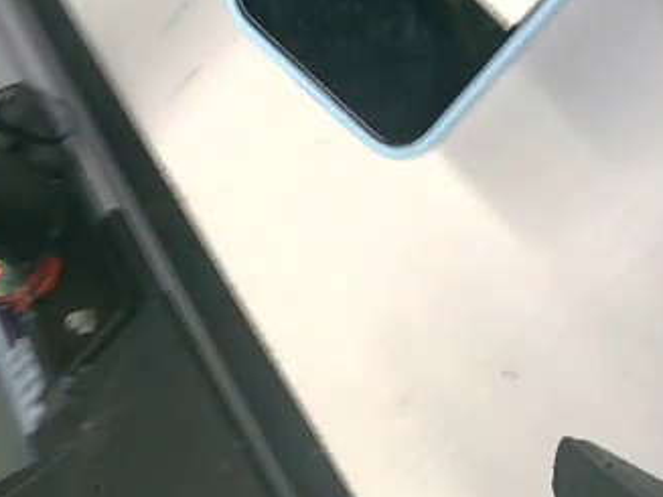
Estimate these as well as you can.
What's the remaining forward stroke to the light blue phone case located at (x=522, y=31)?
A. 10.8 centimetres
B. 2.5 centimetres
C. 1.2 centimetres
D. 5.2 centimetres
A

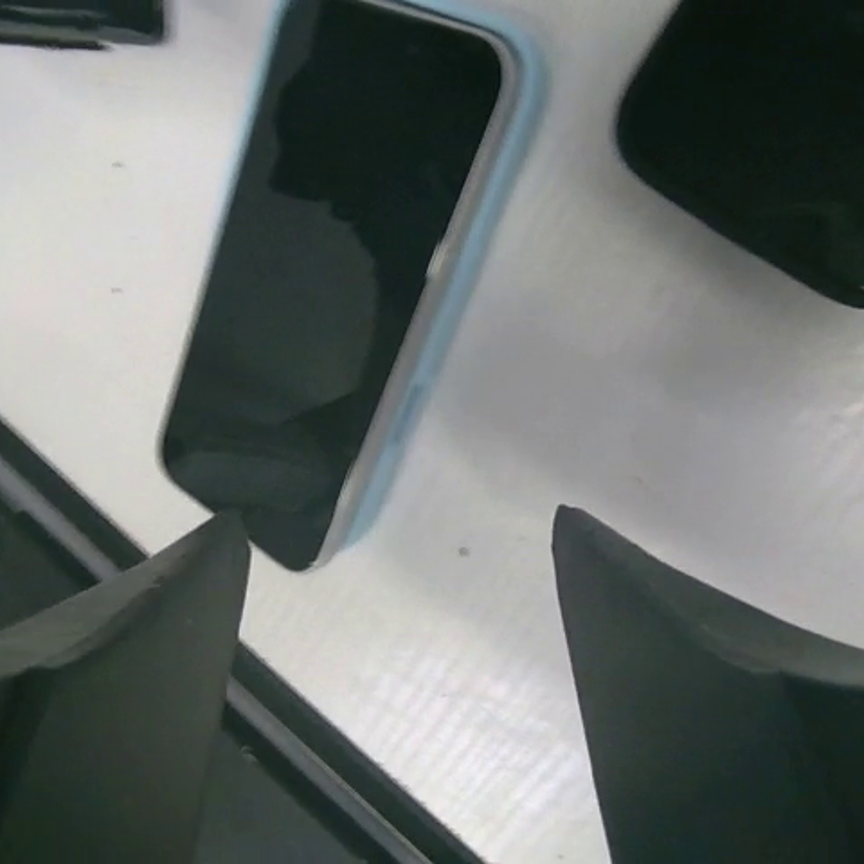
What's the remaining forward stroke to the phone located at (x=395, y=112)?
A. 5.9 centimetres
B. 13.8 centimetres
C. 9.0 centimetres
C

